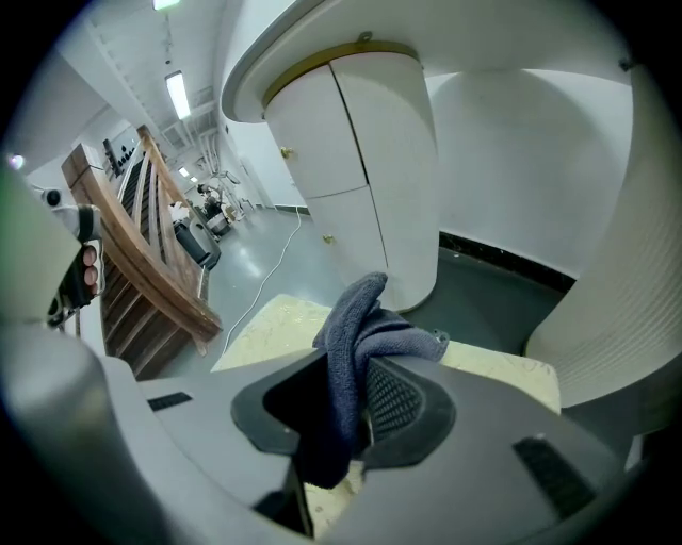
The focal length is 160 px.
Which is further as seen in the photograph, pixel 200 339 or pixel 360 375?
pixel 200 339

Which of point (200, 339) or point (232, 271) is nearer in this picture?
point (200, 339)

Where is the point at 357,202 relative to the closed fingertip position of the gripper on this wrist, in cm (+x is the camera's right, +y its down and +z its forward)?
(3.7, -19.3, 20.3)

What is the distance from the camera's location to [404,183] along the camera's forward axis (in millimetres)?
282

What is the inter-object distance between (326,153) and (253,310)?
94.9 cm

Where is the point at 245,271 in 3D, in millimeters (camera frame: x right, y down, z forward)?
(-852, -1, 1297)

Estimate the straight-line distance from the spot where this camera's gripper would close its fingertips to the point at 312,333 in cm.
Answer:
5.0

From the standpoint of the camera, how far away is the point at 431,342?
95 mm

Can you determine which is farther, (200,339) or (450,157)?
(200,339)

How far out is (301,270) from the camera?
3.447 feet

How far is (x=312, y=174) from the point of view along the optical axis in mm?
293

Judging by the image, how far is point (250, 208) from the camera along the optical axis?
344.1 cm

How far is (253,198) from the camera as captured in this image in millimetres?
3121

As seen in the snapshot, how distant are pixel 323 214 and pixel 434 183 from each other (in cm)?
27.2

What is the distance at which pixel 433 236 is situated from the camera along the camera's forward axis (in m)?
0.41

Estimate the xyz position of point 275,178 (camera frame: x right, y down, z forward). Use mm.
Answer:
(-843, -1185, 1782)

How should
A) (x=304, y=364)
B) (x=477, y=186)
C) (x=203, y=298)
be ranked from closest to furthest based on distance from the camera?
1. (x=304, y=364)
2. (x=477, y=186)
3. (x=203, y=298)

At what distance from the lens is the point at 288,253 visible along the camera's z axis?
1272 millimetres

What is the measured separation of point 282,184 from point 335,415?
2.15m

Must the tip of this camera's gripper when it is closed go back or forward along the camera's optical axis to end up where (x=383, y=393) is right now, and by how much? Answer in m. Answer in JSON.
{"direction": "back", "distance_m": 0.028}

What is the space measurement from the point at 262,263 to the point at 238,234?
1468 mm

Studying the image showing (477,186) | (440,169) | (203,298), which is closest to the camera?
(477,186)

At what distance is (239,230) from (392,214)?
2874 millimetres

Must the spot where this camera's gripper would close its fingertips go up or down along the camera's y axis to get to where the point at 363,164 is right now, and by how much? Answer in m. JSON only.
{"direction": "up", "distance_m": 0.243}

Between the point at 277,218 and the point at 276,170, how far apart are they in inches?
25.66

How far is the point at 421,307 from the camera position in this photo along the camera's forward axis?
0.58 m

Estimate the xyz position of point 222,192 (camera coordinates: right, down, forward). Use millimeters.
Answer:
(-2705, -1805, 2919)
